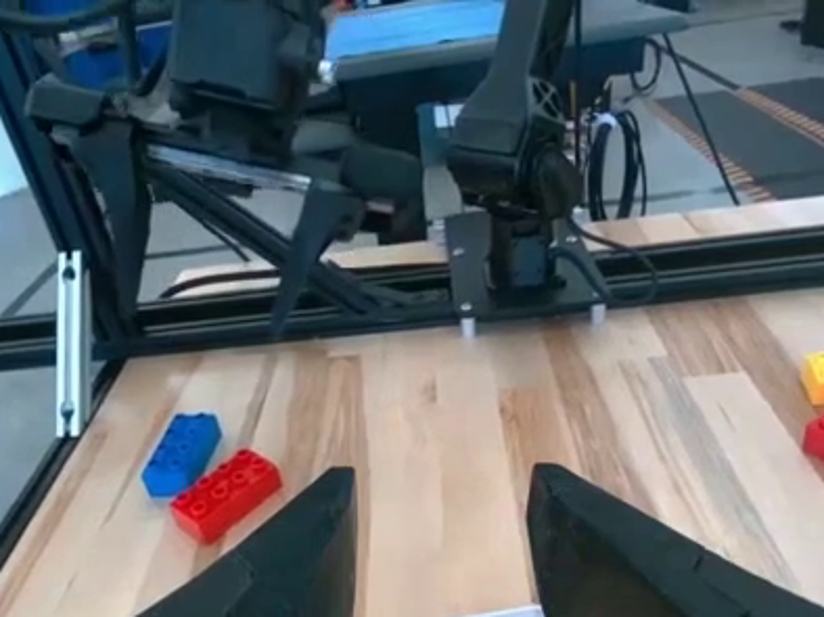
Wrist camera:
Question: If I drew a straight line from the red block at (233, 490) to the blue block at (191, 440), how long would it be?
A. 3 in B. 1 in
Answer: A. 3 in

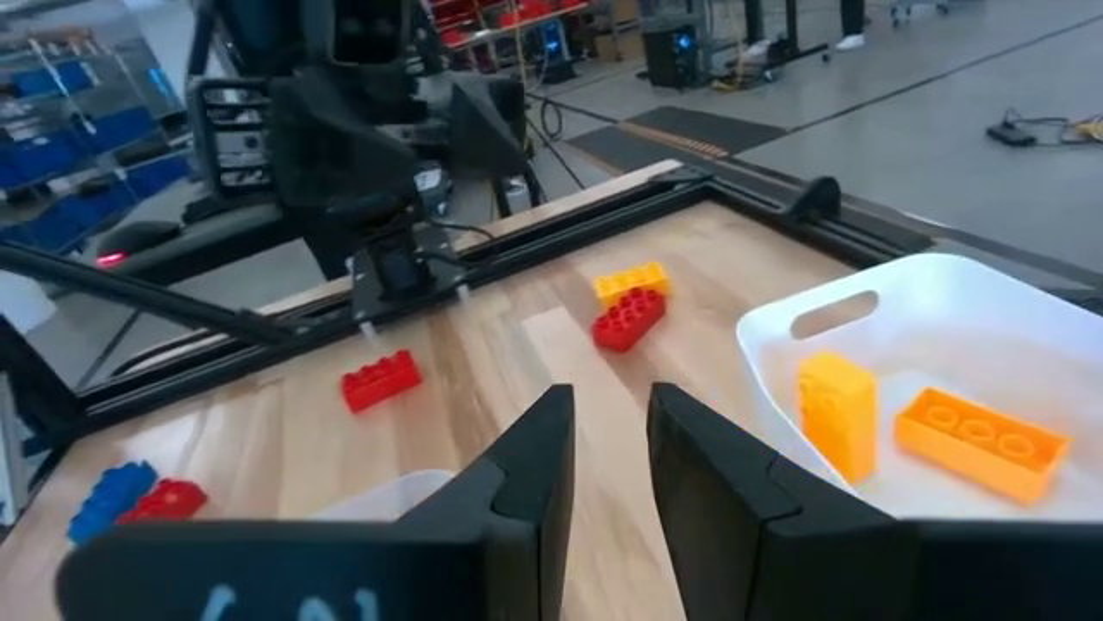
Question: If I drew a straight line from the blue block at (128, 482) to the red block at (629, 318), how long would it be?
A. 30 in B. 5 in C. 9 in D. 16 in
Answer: D. 16 in

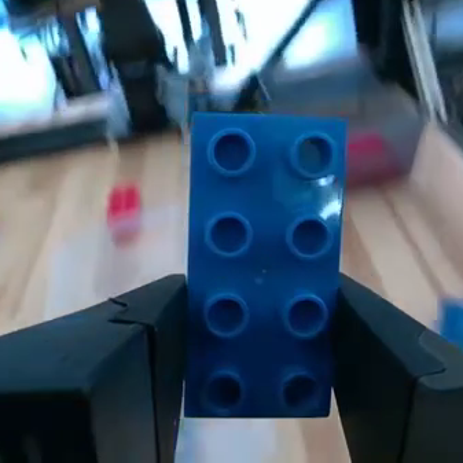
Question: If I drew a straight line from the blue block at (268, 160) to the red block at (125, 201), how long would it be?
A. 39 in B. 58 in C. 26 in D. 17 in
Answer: D. 17 in

